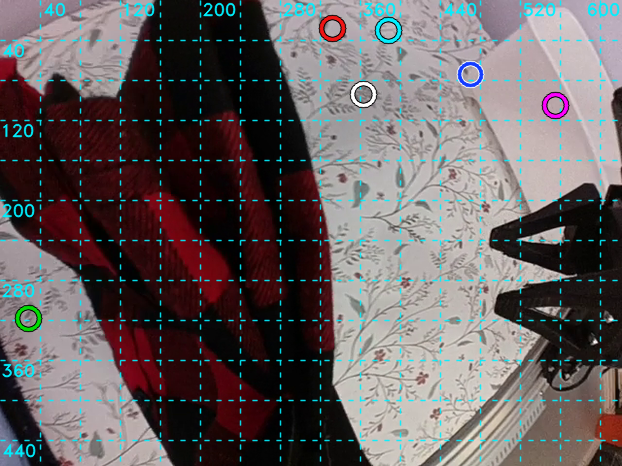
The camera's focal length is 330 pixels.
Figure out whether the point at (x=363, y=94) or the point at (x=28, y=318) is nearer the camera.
The point at (x=28, y=318)
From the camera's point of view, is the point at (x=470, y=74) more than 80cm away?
No
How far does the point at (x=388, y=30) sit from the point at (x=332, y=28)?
9.3cm
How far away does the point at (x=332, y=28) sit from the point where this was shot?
37.7cm
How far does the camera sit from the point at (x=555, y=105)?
30.6cm
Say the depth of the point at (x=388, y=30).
41.0cm
